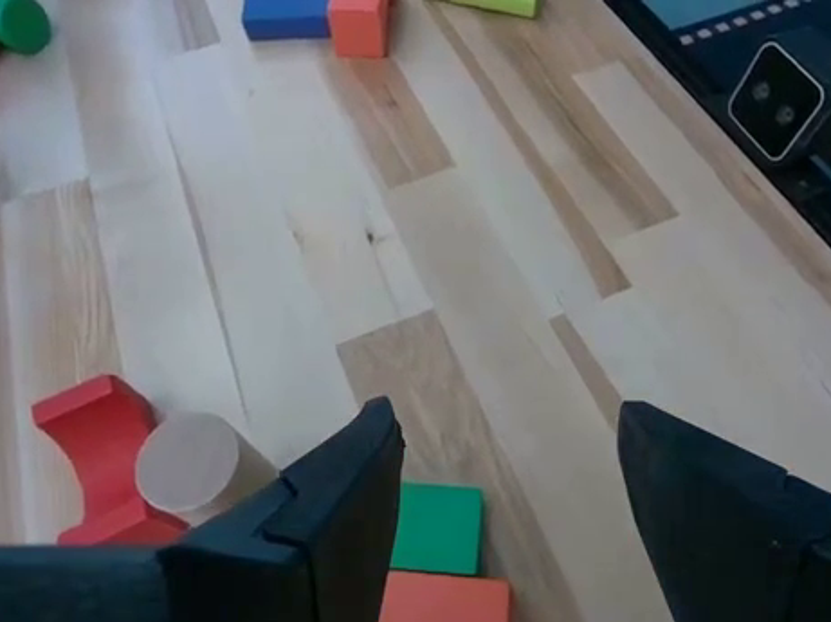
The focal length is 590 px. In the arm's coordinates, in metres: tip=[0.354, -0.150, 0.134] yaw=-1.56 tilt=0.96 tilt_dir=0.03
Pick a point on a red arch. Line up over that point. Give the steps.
Red arch: pixel (89, 433)
Spot straight below the gripper: (497, 576)
Error right in the image ≈ -0.150 m
Error up in the image ≈ 0.045 m
Image right, in the arm's axes = (cos(yaw), sin(yaw)) = (cos(-1.56), sin(-1.56)) = (0.011, -1.000)
Image up, in the arm's axes = (-sin(yaw), cos(yaw)) = (1.000, 0.011)
Move = error right * image right + error up * image up = -0.150 * (0.011, -1.000) + 0.045 * (1.000, 0.011) = (0.043, 0.150) m
New position = tip + move = (0.354, -0.150) + (0.043, 0.150) = (0.397, 0.000) m
Length of the move = sqrt(0.043^2 + 0.150^2) = 0.156 m
Already lined up (within 0.02 m)? 0.156 >= 0.02, so no
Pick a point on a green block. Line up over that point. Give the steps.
Green block: pixel (437, 529)
Spot straight below the gripper: (497, 576)
Error right in the image ≈ -0.021 m
Error up in the image ≈ 0.012 m
Image right, in the arm's axes = (cos(yaw), sin(yaw)) = (cos(-1.56), sin(-1.56)) = (0.011, -1.000)
Image up, in the arm's axes = (-sin(yaw), cos(yaw)) = (1.000, 0.011)
Move = error right * image right + error up * image up = -0.021 * (0.011, -1.000) + 0.012 * (1.000, 0.011) = (0.012, 0.021) m
New position = tip + move = (0.354, -0.150) + (0.012, 0.021) = (0.366, -0.129) m
Length of the move = sqrt(0.012^2 + 0.021^2) = 0.024 m
Already lined up (within 0.02 m)? 0.024 >= 0.02, so no
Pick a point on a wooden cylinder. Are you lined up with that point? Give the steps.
Wooden cylinder: pixel (197, 471)
Spot straight below the gripper: (497, 576)
Error right in the image ≈ -0.087 m
Error up in the image ≈ 0.015 m
Image right, in the arm's axes = (cos(yaw), sin(yaw)) = (cos(-1.56), sin(-1.56)) = (0.011, -1.000)
Image up, in the arm's axes = (-sin(yaw), cos(yaw)) = (1.000, 0.011)
Move = error right * image right + error up * image up = -0.087 * (0.011, -1.000) + 0.015 * (1.000, 0.011) = (0.014, 0.087) m
New position = tip + move = (0.354, -0.150) + (0.014, 0.087) = (0.368, -0.063) m
Length of the move = sqrt(0.014^2 + 0.087^2) = 0.088 m
Lined up (within 0.02 m)? 0.088 >= 0.02, so no
